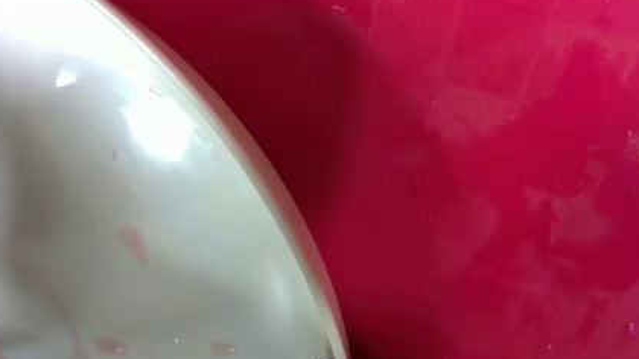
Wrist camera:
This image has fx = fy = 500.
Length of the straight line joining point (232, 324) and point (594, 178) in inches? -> 2.8 inches.
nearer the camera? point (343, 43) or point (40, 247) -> Point (343, 43).
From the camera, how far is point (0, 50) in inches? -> 3.9 inches.
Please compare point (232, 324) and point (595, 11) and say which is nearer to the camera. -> Point (595, 11).
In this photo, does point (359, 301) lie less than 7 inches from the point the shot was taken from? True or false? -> True.
